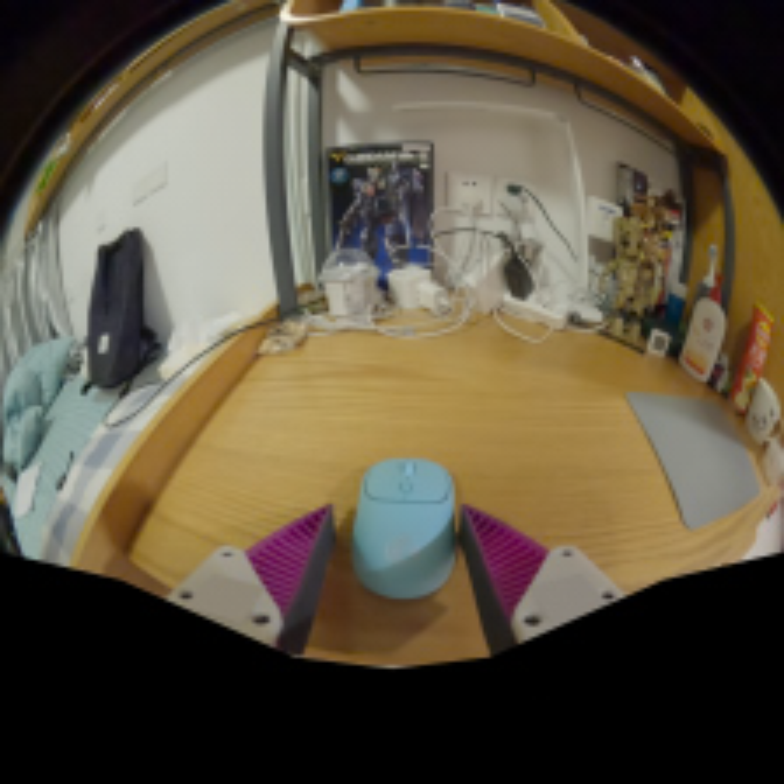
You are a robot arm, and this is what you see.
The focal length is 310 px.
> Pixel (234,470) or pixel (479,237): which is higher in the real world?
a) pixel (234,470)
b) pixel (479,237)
b
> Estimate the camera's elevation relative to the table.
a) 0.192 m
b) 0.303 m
a
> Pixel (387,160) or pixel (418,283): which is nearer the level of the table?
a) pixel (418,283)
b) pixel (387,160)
a
